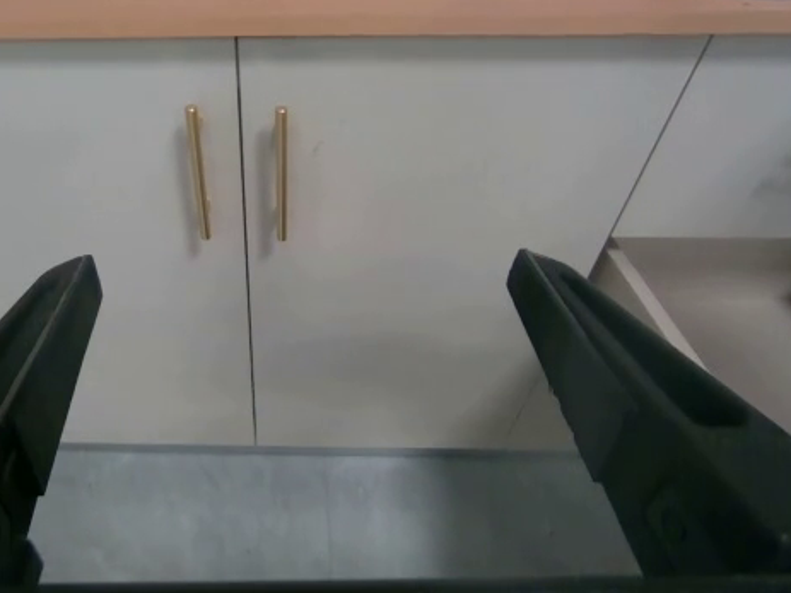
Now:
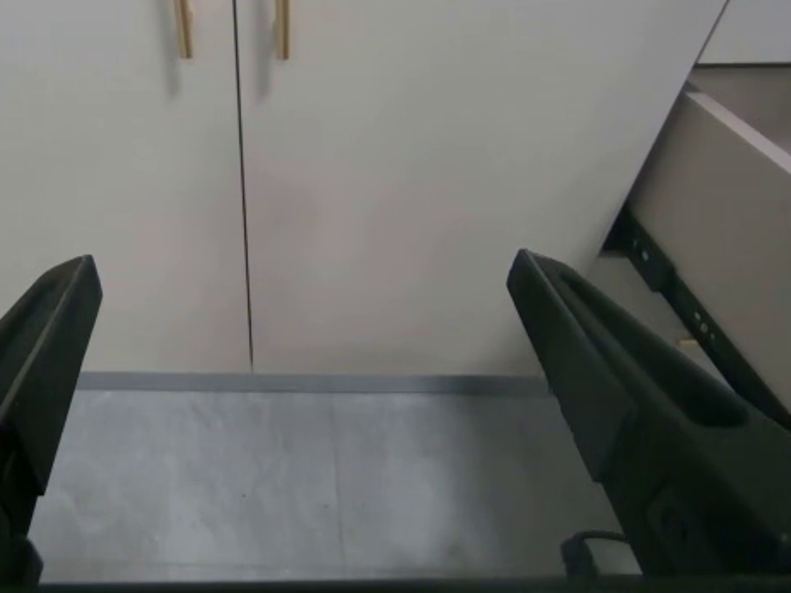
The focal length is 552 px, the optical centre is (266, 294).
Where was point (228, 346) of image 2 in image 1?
[235, 425]
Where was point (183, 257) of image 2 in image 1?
[199, 363]
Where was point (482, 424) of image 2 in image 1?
[456, 486]
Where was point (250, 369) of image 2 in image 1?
[253, 441]
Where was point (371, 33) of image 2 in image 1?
[352, 218]
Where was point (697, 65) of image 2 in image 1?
[614, 232]
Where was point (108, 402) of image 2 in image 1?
[129, 464]
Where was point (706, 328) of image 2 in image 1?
hidden
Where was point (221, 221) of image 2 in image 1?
[231, 339]
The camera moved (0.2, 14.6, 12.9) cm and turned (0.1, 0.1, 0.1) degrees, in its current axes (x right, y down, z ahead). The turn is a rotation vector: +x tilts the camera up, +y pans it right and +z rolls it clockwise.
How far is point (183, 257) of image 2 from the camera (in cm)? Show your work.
Match in image 1: (199, 363)
Lens distortion: small
Without the rotation = (199, 363) rotated by (-0.1, -0.1, -0.1) degrees = (198, 364)
Disparity in y = 364 - 257 = 107 px
Pixels from centre = 364 - 294 = 70 px
Depth = (focal length × move down - pixels from centre × move ahead) / disparity = (552 × 14.6 - 70 × 12.9) / 107 = (8059.2 - 903) / 107 = 7156.2 / 107 = 66.9 cm
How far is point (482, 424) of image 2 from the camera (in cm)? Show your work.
Match in image 1: (456, 486)
Lens distortion: small
Without the rotation = (456, 486) rotated by (-0.1, -0.1, -0.1) degrees = (455, 487)
Disparity in y = 487 - 424 = 63 px
Pixels from centre = 487 - 294 = 193 px
Depth = (focal length × move down - pixels from centre × move ahead) / disparity = (552 × 14.6 - 193 × 12.9) / 63 = (8059.2 - 2489.7) / 63 = 5569.5 / 63 = 88.4 cm
